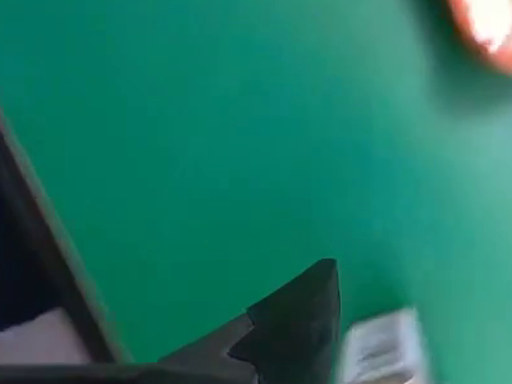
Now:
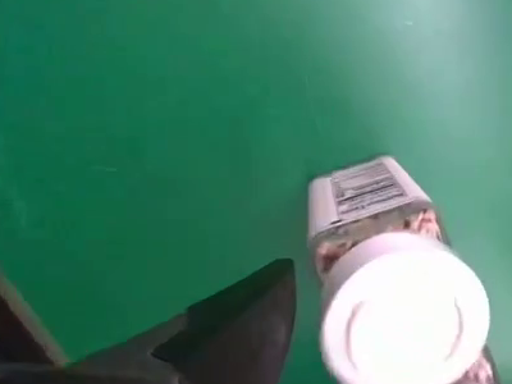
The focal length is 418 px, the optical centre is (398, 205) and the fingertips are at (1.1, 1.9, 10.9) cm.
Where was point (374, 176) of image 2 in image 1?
[386, 335]
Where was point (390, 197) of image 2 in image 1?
[389, 363]
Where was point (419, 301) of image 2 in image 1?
out of view
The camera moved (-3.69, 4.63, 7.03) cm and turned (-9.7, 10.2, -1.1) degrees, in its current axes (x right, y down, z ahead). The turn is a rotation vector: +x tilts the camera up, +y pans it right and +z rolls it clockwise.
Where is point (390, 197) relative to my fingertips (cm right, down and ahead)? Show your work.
Same point in image 1: (389, 363)
Lens distortion: small
Corrected for the turn = (389, 363) rotated by (9.7, -10.2, 1.1) degrees = (313, 288)
Shift in y = 288 - 197 = 91 px
Pixels from centre = 288 - 205 = 83 px
Depth = (focal length * move down - pixels from centre * move ahead) / shift = (418 * 4.63 - 83 * 7.03) / 91 = (1935.34 - 583.49) / 91 = 1351.85 / 91 = 14.9 cm
Right of the camera = (x - centre x) * depth / focal length = (390 - 398) * 14.9 / 418 = -0.3 cm
Down from the camera = (y - centre y) * depth / focal length = (197 - 205) * 14.9 / 418 = -0.3 cm
From the fingertips = (right, down, depth) - fingertips = (-0.3, -0.3, 14.9) - (1.1, 1.9, 10.9) = (-1.4, -2.2, 4.0) cm
Between the fingers? no
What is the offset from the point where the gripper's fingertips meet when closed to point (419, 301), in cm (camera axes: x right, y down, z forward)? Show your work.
Same point in image 1: out of view, so can't triangulate
Depth ≈ 11.1 cm
Right of the camera = (x - centre x) * depth / focal length = (419 - 398) * 11.1 / 418 = 0.6 cm
Down from the camera = (y - centre y) * depth / focal length = (301 - 205) * 11.1 / 418 = 2.5 cm
From the fingertips = (right, down, depth) - fingertips = (0.6, 2.5, 11.1) - (1.1, 1.9, 10.9) = (-0.5, 0.6, 0.2) cm
Between the fingers? yes
